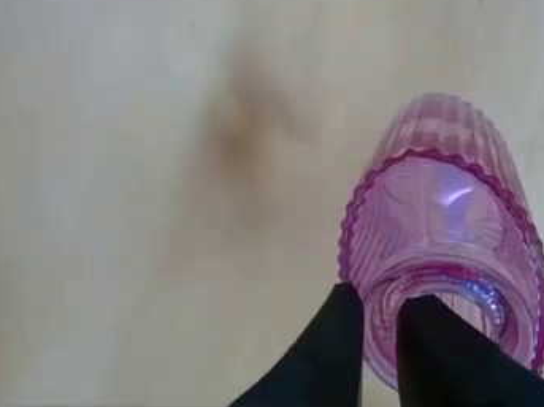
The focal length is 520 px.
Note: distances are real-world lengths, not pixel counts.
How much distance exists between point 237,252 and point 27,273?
8.3 cm

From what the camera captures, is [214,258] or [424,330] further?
[214,258]

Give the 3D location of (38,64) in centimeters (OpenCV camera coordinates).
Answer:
(-8.6, -5.2, 20.1)

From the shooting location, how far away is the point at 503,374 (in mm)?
63

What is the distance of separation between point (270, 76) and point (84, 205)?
0.295 feet

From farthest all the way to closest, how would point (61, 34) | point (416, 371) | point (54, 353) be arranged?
1. point (54, 353)
2. point (61, 34)
3. point (416, 371)

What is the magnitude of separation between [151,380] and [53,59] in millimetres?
138

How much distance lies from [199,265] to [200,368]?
48mm

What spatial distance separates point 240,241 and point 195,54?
0.256 ft

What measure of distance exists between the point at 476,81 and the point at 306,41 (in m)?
0.08

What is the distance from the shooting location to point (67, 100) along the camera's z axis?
0.20 metres

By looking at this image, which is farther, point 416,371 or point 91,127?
point 91,127

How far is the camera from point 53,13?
0.651 feet

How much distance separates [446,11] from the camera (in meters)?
0.21

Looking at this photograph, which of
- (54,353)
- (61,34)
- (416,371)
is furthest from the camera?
(54,353)

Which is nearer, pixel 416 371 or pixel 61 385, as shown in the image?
pixel 416 371

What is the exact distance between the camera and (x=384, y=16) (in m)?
0.21

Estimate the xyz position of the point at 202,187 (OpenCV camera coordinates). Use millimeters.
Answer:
(-28, -6, 216)

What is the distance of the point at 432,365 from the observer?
0.07m

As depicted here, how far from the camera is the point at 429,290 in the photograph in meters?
0.10

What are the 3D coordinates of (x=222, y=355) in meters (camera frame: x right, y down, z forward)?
(-0.021, 0.068, 0.231)

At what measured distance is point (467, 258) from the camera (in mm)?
96

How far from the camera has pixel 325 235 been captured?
22.6 cm
